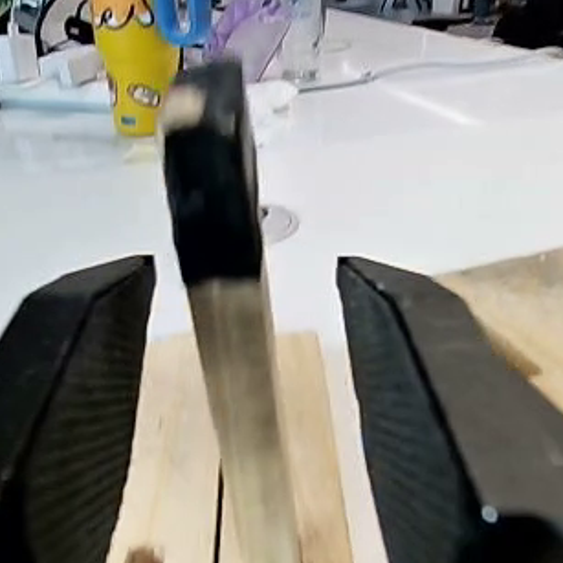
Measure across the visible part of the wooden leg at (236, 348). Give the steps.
Real span ≈ 1.1 cm
Opposite edges: (198, 353), (273, 345)
Span in the image = √((273 - 198)² + (353 - 345)²) = 75 px
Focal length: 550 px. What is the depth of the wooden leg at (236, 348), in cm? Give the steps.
Depth = focal length × real span / span in the image = 550 × 1.1 / 75 = 8.1 cm
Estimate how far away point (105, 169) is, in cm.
46.5
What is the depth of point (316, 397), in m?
0.191
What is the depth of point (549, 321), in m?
0.219
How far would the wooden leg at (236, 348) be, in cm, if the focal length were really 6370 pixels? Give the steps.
Depth = focal length × real span / span in the image = 6370 × 1.1 / 75 = 93.4 cm
